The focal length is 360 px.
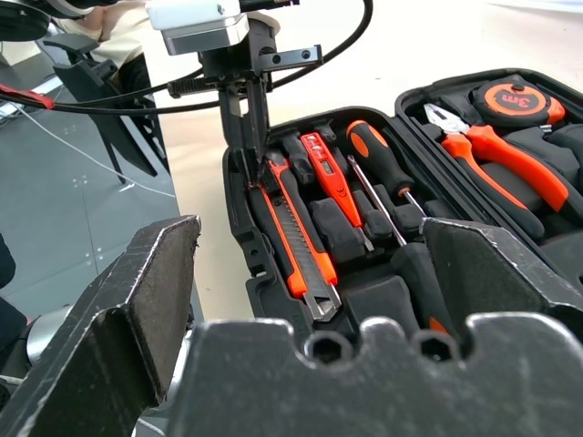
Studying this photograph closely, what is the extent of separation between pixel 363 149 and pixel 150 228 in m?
0.23

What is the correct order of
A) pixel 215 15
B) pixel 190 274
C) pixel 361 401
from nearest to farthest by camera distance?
pixel 361 401
pixel 190 274
pixel 215 15

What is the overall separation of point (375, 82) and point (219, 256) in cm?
25.7

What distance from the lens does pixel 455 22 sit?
466mm

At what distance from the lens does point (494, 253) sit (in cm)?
6.9

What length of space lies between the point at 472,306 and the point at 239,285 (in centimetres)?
17.9

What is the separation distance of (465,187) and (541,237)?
0.05 metres

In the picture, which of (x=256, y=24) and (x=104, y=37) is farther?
(x=104, y=37)

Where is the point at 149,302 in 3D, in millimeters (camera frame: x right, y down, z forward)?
(-25, 16, 65)

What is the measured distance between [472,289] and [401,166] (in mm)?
205

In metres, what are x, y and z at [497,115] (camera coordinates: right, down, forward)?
(0.165, -0.079, 0.284)

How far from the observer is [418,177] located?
9.97 inches

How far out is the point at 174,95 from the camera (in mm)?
262

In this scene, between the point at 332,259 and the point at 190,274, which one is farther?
the point at 332,259

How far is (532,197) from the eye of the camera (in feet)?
0.77

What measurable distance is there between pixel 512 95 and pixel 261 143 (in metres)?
0.21

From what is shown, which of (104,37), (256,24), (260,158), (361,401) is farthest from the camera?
(104,37)

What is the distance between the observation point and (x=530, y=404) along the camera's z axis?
1.55 inches

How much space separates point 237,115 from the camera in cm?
25.1

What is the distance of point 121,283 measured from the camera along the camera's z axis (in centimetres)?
6.2

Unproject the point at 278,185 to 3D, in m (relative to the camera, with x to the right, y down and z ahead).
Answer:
(-0.007, -0.022, 0.266)

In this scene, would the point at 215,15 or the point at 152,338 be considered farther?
the point at 215,15

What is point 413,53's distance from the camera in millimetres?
420
